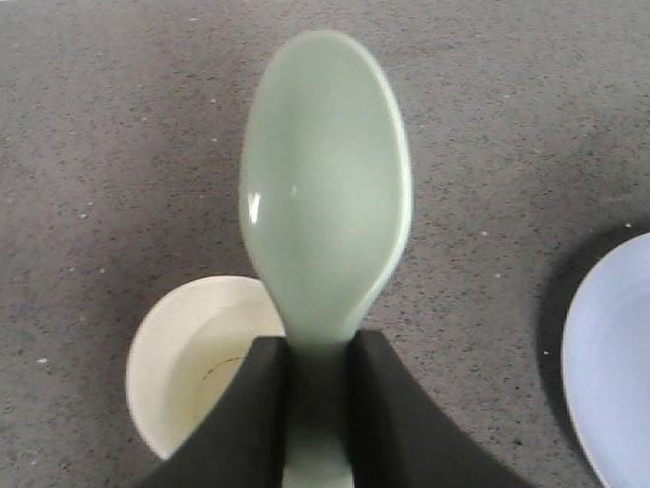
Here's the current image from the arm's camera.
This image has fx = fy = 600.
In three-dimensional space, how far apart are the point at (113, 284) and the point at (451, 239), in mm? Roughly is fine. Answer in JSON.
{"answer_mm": 237}
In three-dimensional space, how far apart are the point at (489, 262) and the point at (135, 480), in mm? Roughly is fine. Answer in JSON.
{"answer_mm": 270}
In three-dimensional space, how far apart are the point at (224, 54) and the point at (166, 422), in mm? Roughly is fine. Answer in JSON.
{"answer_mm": 312}
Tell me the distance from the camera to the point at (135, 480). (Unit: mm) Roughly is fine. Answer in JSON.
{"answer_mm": 363}
